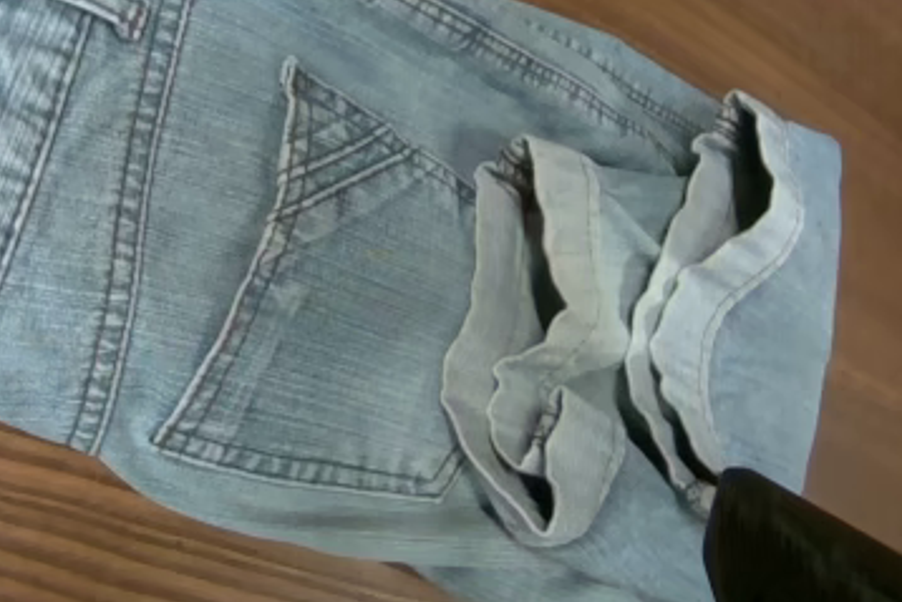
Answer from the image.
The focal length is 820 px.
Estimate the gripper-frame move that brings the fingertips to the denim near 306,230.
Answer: Left 1.1 cm, then down 5.0 cm, then forward 17.2 cm
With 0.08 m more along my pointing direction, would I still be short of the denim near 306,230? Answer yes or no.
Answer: Yes
